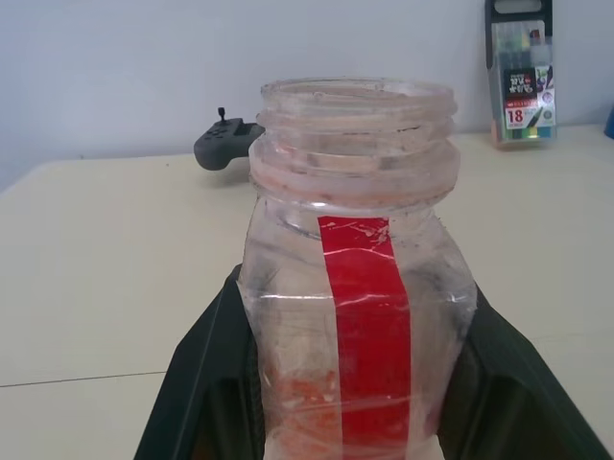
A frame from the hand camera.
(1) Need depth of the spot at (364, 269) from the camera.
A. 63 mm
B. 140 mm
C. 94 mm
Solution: A.
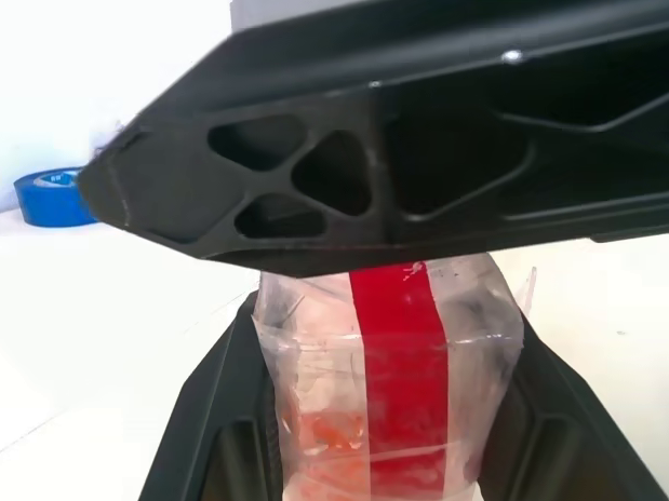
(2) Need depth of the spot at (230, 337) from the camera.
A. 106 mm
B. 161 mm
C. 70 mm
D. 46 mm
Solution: C.
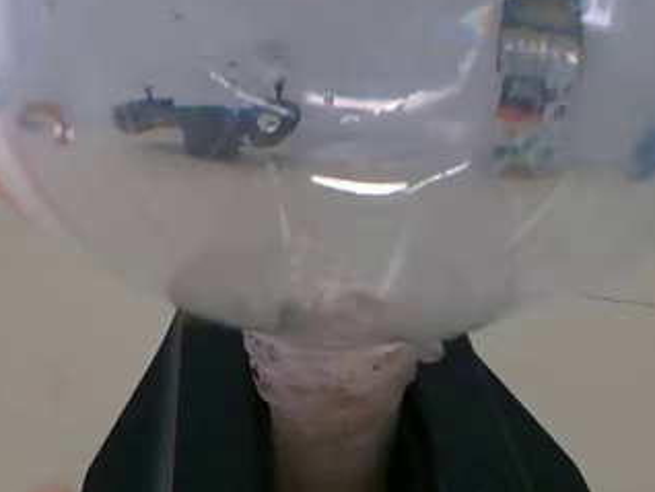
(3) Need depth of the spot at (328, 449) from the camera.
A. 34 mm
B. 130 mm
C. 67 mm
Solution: C.
